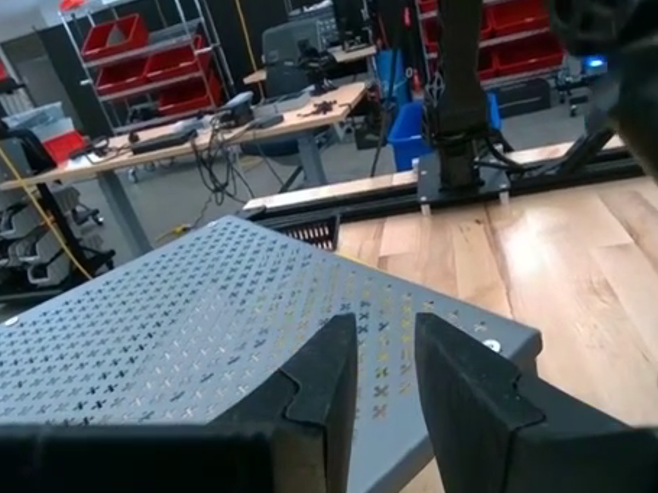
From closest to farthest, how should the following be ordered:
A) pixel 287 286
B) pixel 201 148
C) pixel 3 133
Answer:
1. pixel 287 286
2. pixel 201 148
3. pixel 3 133

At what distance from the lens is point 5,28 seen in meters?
4.010

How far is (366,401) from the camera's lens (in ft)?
0.624

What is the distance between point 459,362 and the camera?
0.077 meters

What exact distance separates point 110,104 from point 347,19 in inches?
97.08

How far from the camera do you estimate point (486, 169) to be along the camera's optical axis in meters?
0.680

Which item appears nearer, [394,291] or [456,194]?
[394,291]

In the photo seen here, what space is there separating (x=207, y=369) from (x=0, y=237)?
2.885 meters

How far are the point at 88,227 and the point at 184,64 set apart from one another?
1.735 meters

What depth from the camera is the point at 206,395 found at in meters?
0.221

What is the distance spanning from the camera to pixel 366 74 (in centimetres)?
343.9

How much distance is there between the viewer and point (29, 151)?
2286 mm

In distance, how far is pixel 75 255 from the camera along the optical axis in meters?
2.767

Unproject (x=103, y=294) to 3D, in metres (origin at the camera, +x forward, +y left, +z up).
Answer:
(0.351, 0.167, -0.036)

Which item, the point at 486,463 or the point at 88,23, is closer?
the point at 486,463

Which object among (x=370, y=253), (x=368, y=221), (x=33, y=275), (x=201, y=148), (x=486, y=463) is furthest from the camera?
(x=33, y=275)

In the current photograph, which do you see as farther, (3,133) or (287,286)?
(3,133)

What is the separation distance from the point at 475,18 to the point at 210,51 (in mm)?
3927

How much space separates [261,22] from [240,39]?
0.234 meters

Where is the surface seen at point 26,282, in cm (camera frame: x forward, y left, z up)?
(277.7, 176.7, -21.3)

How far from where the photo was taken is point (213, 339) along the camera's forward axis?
26.3 cm

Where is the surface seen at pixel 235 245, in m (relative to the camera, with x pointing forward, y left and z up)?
(0.374, 0.074, 0.001)

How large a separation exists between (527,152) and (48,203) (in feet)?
8.711
